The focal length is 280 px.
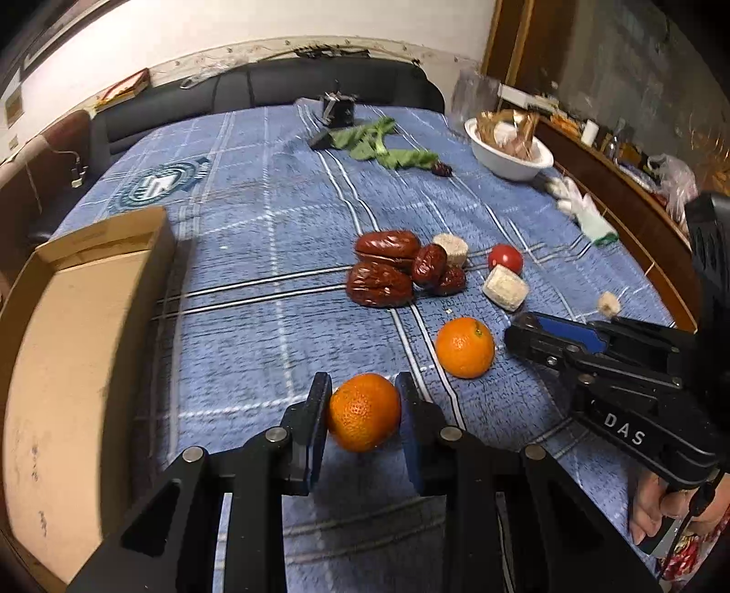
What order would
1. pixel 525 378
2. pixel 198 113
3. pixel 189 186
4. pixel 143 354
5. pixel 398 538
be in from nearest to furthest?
pixel 398 538 < pixel 143 354 < pixel 525 378 < pixel 189 186 < pixel 198 113

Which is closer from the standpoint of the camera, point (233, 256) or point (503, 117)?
point (233, 256)

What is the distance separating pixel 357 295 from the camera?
17.5 cm

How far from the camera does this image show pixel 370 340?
0.546ft

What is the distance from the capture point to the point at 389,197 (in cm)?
26.3

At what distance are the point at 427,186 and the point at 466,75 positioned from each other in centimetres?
31.9

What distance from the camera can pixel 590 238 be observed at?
0.279m

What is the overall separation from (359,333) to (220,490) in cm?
12.0

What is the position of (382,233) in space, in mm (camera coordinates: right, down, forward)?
(13, -51, 192)

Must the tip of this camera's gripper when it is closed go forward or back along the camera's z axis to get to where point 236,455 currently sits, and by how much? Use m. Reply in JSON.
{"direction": "back", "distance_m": 0.060}

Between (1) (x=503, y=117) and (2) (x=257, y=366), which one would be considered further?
(1) (x=503, y=117)

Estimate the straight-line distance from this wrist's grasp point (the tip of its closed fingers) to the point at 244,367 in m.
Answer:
0.069

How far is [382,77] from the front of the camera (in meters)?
0.957

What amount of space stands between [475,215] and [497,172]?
0.492 feet

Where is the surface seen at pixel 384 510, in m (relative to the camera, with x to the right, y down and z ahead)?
(0.010, 0.096, 0.107)

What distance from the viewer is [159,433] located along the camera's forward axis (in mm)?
112

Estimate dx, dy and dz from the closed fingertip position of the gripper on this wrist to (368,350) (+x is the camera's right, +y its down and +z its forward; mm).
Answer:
(3, -10, 32)

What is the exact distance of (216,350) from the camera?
14.9cm

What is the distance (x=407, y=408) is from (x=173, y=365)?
13.8cm

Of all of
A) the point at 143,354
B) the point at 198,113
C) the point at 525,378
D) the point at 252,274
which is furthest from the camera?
the point at 198,113

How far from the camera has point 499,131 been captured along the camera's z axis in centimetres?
32.7

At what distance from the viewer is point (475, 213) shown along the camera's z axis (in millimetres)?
272

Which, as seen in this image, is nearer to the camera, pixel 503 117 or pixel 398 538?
pixel 398 538

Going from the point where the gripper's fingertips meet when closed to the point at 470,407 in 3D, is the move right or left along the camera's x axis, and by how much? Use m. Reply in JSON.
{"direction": "right", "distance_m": 0.061}

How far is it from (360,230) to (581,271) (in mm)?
249

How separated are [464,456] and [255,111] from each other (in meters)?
0.656

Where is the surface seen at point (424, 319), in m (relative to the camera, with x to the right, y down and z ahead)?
(0.040, 0.008, 0.180)
